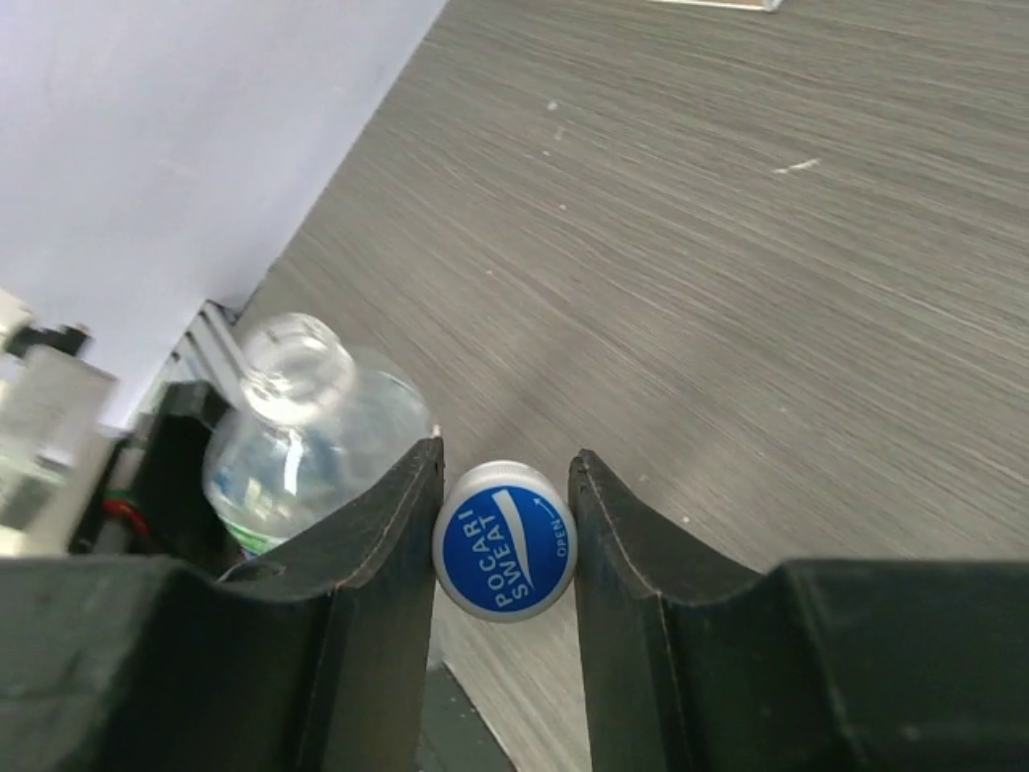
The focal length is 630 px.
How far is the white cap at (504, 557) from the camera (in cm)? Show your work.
Actual span ≈ 3.1 cm
Endpoints: (504, 462), (504, 621)
Apparent span = 621 − 462 = 159 px
Distance = focal length × actual span / apparent span = 630 × 3.1 / 159 = 12.3 cm
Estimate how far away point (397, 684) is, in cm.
9.5
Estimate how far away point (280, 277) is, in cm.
64.3
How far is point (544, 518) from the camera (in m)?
0.120
